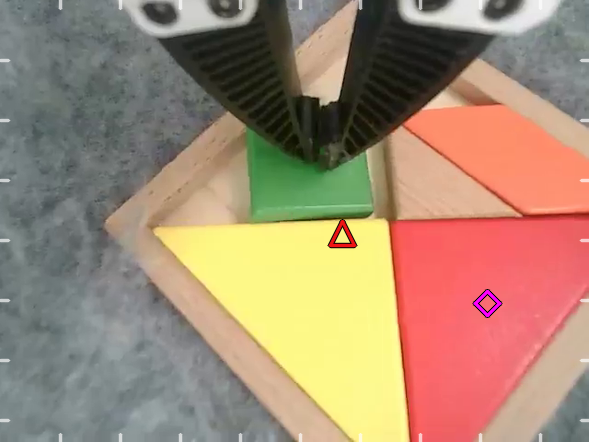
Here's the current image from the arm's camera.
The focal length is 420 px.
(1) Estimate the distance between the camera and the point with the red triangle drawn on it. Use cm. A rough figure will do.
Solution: 12
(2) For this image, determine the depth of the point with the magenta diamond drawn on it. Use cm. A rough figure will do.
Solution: 11
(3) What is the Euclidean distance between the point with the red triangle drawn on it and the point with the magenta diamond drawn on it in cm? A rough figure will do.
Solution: 4
